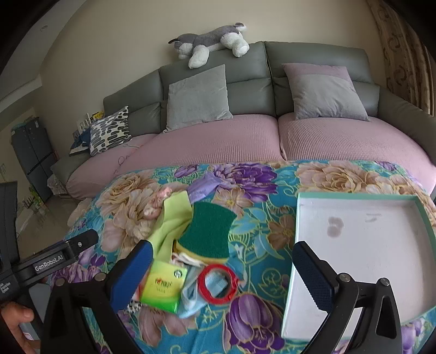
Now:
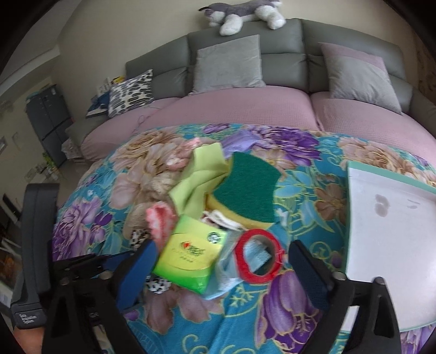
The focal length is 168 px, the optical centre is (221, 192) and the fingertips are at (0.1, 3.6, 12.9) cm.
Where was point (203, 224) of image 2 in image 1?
[170, 265]
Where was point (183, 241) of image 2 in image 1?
[157, 278]
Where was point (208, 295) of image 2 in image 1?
[180, 314]
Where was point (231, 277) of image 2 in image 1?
[192, 300]
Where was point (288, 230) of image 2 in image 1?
[244, 262]
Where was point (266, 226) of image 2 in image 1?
[222, 261]
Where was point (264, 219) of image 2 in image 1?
[219, 256]
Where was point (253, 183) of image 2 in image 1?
[210, 228]
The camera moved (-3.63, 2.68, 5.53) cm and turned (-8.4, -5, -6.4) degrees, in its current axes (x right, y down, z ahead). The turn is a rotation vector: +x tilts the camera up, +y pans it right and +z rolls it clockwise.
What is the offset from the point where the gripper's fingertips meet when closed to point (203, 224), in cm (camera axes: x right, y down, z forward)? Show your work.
Same point in image 1: (170, 265)
Lens distortion: too large to triangulate
Estimated depth ~ 15.4 cm
Right of the camera = (x - centre x) * depth / focal length = (203 - 221) * 15.4 / 168 = -1.6 cm
Down from the camera = (y - centre y) * depth / focal length = (224 - 192) * 15.4 / 168 = 2.9 cm
Offset = (right, down, depth) - fingertips = (-1.6, 2.9, 15.4) - (0.1, 3.6, 12.9) = (-1.7, -0.7, 2.5) cm
Between the fingers? no
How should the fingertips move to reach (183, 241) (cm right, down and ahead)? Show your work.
Same point in image 1: (157, 278)
Lens distortion: too large to triangulate
Estimated depth ~ 14.0 cm
Right of the camera ~ -3.3 cm
Down from the camera ~ 4.3 cm
Offset = (right, down, depth) - fingertips = (-3.3, 4.3, 14.0) - (0.1, 3.6, 12.9) = (-3.4, 0.7, 1.1) cm
Between the fingers? maybe
